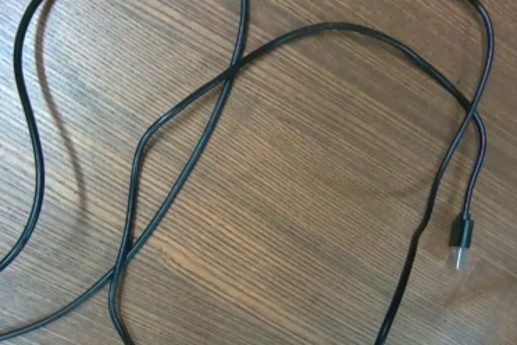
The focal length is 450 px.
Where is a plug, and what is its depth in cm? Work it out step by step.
Location: (463, 226)
Endpoints: (455, 269), (464, 215)
Apparent span = √((464 − 455)² + (269 − 215)²) = 55 px
Real span ≈ 3.1 cm
Depth = focal length × real span ÷ apparent span = 450 × 3.1 ÷ 55 = 25.4 cm
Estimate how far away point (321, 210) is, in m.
0.252
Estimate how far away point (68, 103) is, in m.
0.223
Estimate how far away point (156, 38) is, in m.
0.226
